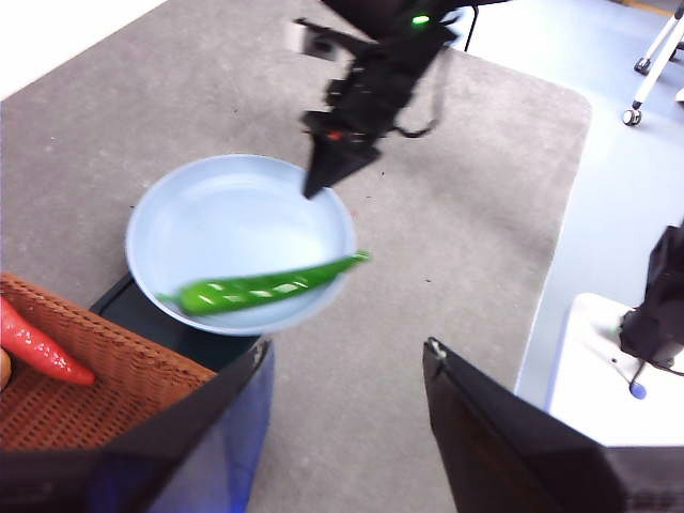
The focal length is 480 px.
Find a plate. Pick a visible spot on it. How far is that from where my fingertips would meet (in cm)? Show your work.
Where the fingertips would meet: pixel (349, 355), depth ≈ 13.3 cm
Plate: pixel (224, 216), depth ≈ 48.0 cm
Forward = object depth - fingertip depth = 48.0 - 13.3 = 34.7 cm
Right of the fingertips ≈ -12.4 cm
Down from the fingertips ≈ -6.7 cm
Straight-line distance = √(forward² + right² + down²) = √(34.7² + (-12.4)² + (-6.7)²) = 37.5 cm
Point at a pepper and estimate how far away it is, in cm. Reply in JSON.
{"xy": [25, 341], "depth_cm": 42.8}
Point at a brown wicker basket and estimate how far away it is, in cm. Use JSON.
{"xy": [46, 412], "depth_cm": 43.1}
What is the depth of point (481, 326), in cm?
54.6
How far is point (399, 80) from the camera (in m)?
0.387
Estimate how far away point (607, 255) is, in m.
1.552
